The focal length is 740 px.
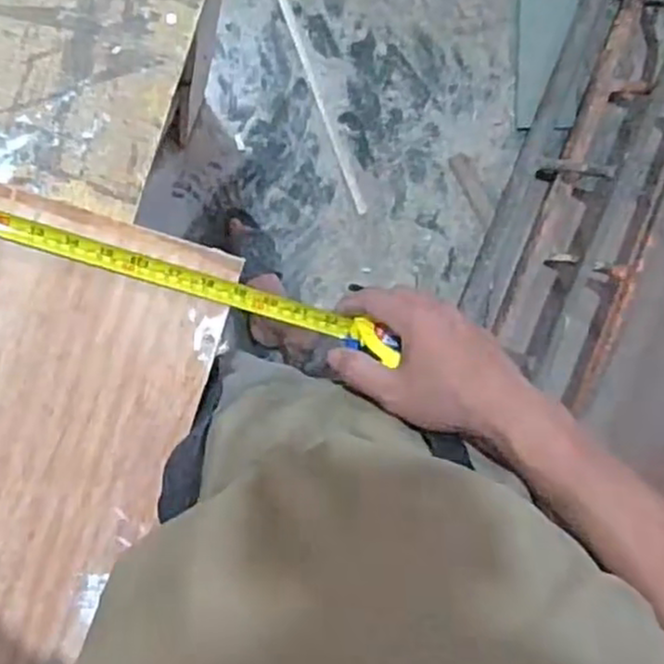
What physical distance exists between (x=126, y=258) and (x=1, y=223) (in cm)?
9.0

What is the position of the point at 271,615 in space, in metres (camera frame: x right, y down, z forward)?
(-0.025, 0.108, 0.292)

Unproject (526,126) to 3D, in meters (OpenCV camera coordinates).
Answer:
(0.371, -0.405, 1.452)

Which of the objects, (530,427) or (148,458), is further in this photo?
(148,458)

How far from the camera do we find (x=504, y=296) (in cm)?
147.7

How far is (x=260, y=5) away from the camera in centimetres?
131.0

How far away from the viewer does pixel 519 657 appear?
0.890 feet

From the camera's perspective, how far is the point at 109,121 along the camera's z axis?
51.9 cm

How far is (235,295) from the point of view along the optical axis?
1.790 feet

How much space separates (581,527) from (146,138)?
0.39 meters

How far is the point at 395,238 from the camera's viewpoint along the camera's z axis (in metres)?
1.45

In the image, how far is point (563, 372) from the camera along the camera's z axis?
1369 mm

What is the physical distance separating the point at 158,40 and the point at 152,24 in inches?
0.49

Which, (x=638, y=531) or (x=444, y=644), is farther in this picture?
(x=638, y=531)

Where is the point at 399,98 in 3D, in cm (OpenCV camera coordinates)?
(12.4, -45.3, 140.6)

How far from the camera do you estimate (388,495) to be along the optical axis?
1.198ft

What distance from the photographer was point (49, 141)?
0.51 metres

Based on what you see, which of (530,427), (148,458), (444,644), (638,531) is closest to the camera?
(444,644)

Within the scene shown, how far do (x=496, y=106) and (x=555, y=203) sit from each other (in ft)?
0.72

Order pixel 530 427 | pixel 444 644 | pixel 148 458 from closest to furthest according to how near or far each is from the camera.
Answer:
pixel 444 644
pixel 530 427
pixel 148 458

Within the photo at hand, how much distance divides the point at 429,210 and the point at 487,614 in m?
1.22

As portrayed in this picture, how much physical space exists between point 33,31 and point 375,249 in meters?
0.99
